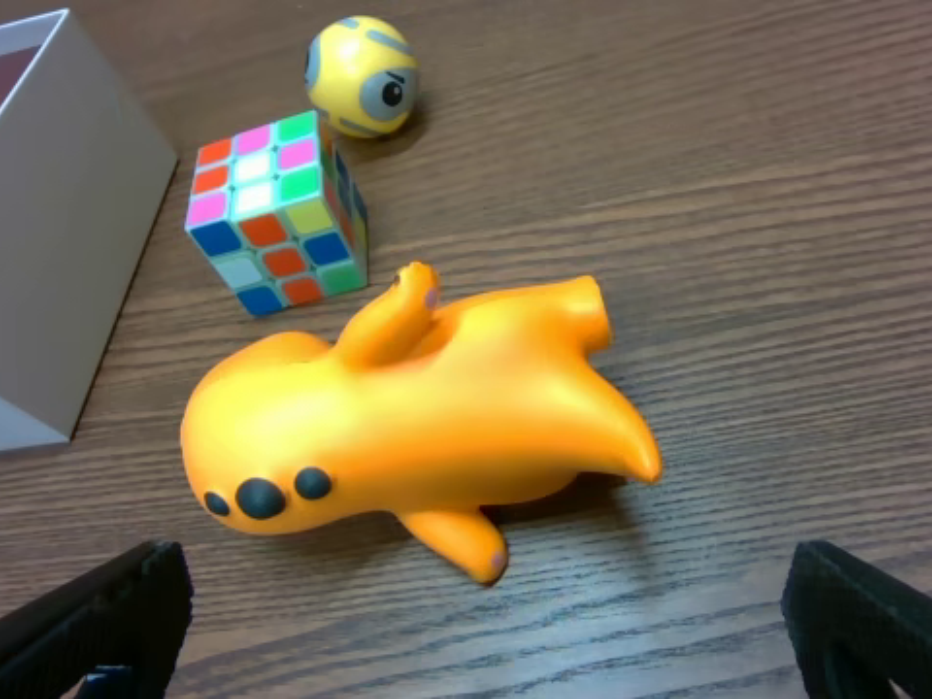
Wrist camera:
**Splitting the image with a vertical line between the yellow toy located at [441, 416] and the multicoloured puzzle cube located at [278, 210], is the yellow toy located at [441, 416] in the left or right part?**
Right

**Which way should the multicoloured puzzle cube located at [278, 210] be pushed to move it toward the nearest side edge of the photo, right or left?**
Left

